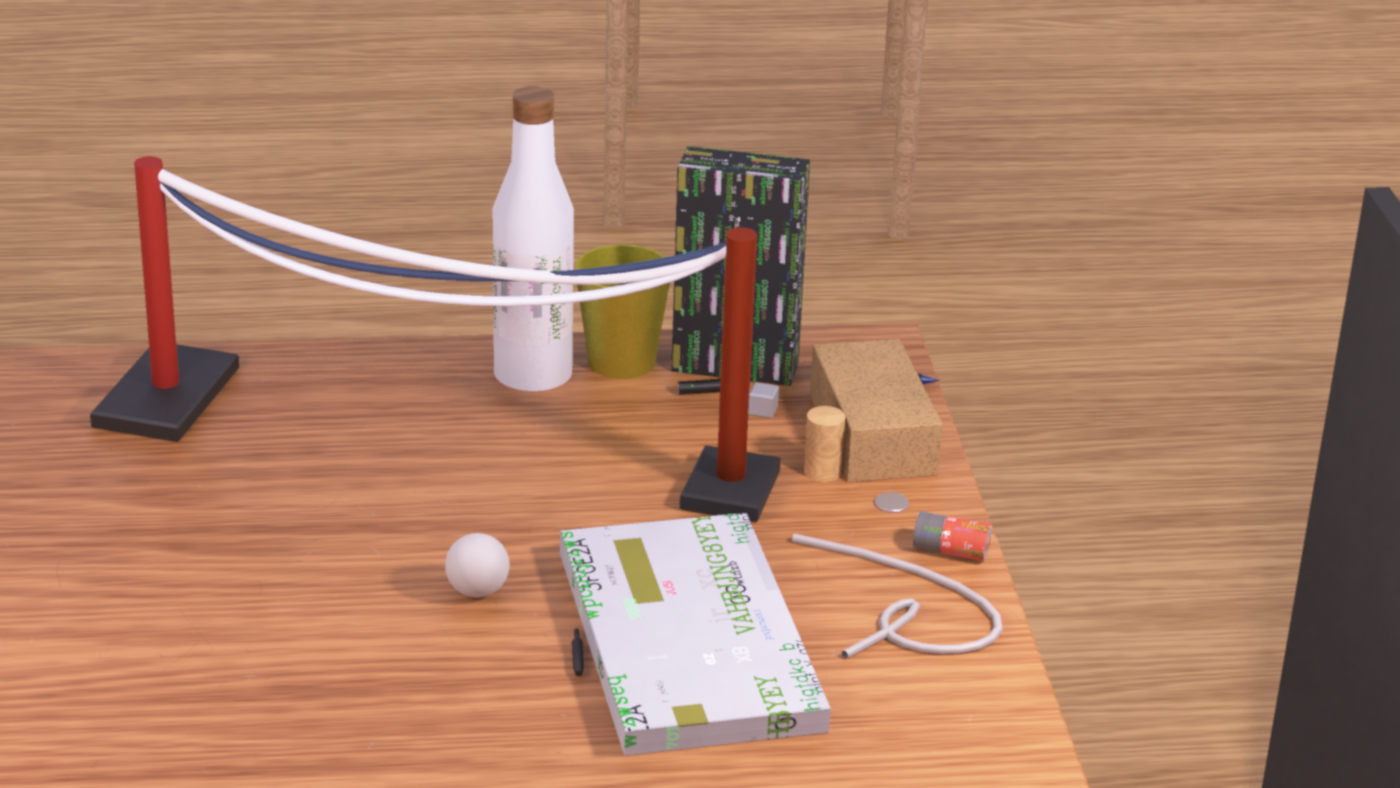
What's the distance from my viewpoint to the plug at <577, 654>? 5.8 feet
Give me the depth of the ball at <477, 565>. 5.9 feet
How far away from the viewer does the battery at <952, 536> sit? 6.2 feet
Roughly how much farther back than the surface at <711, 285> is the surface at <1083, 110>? 6.4 feet
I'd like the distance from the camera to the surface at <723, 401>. 6.3 feet
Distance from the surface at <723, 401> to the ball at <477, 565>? 0.7 feet
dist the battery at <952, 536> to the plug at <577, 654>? 0.9 feet
